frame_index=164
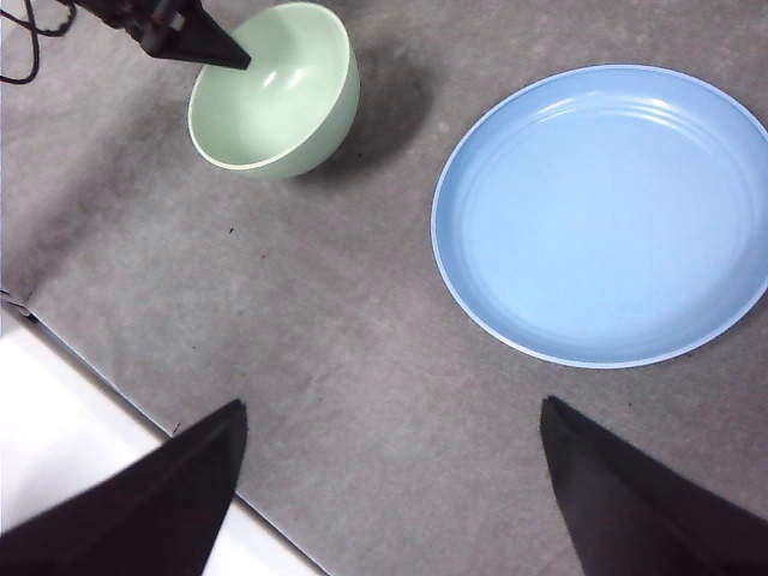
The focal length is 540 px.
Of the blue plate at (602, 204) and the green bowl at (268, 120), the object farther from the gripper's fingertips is the green bowl.
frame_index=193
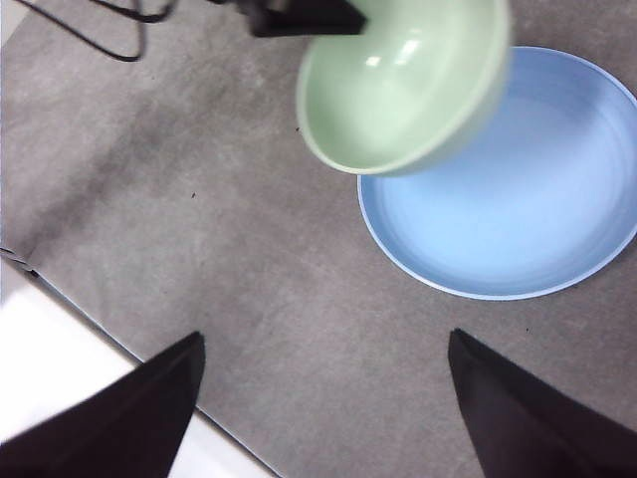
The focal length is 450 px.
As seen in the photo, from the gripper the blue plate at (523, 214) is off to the right.
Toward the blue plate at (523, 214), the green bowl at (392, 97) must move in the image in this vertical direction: down.
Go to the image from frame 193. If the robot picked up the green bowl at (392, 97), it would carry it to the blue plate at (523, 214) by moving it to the right in the frame.
